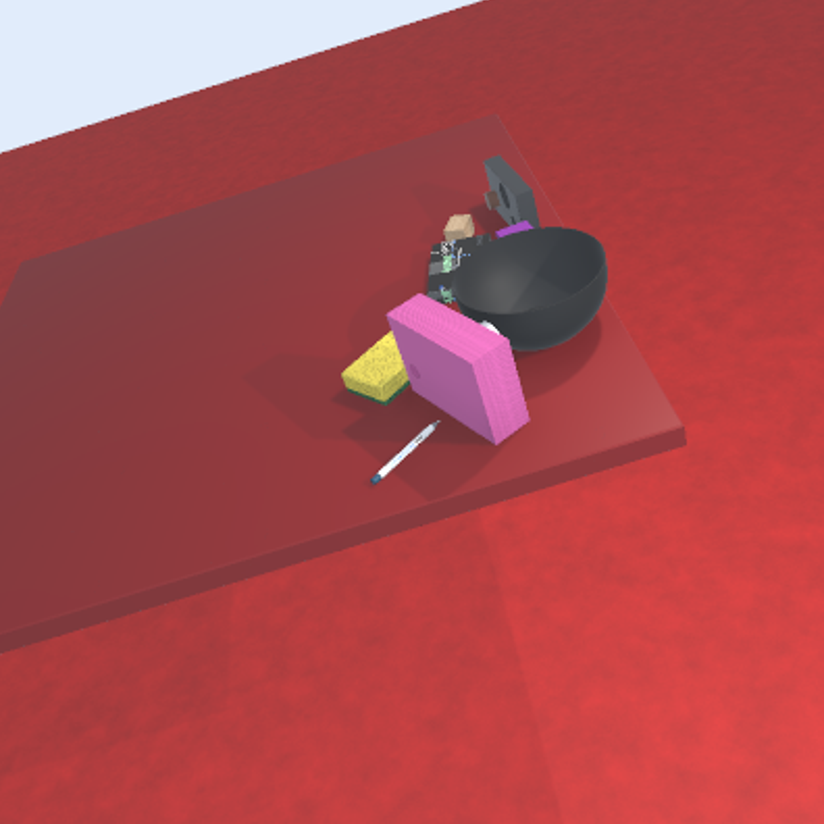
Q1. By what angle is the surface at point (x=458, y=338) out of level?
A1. 0°

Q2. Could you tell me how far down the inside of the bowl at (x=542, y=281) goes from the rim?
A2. 8.5 centimeters

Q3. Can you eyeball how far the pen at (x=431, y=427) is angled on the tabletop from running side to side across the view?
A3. 46°

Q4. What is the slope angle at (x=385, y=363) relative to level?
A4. 1°

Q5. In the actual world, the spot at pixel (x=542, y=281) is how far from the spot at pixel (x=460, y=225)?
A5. 21.3 centimeters

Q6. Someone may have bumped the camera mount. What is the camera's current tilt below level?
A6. 37°

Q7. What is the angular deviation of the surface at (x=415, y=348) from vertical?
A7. 0°

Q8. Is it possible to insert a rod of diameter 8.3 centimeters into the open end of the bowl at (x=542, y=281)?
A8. yes

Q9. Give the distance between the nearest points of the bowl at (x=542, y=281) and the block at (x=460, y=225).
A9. 17.2 centimeters

